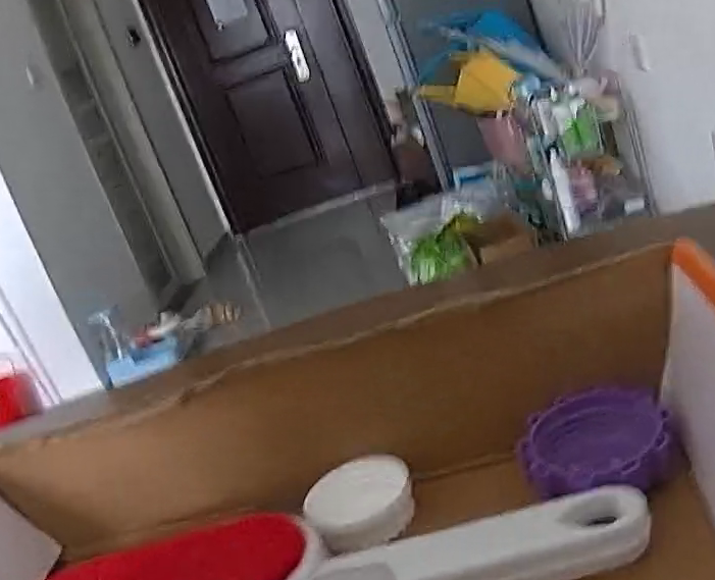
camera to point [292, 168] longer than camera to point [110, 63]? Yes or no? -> yes
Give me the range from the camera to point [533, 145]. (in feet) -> 6.6
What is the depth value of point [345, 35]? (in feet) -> 14.5
